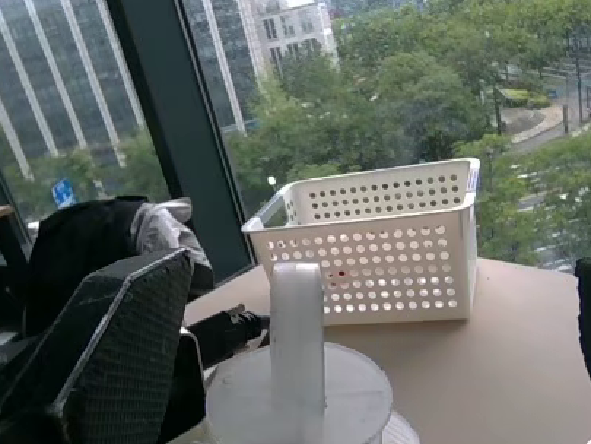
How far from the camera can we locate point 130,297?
7.7 cm

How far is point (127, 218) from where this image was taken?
3.910 feet

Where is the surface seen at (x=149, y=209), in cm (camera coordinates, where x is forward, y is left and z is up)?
(118.2, 28.9, 2.2)

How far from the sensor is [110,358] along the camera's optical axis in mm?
70

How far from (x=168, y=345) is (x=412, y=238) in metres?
0.48

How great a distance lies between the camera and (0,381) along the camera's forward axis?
0.211 feet

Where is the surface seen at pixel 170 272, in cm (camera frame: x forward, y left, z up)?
(9.4, 2.0, -0.8)

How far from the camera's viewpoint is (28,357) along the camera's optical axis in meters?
0.07

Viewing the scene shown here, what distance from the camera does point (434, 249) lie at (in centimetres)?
54.6

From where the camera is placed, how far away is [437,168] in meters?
0.67

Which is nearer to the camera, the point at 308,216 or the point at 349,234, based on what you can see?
the point at 349,234

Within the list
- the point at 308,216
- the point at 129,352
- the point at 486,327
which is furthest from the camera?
the point at 308,216

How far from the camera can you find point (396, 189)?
691mm

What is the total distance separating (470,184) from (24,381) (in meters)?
0.56

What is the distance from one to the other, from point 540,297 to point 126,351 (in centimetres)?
55.8

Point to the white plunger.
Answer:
[296, 335]

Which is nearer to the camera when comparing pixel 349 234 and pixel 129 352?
pixel 129 352

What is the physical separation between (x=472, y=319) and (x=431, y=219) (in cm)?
11.3
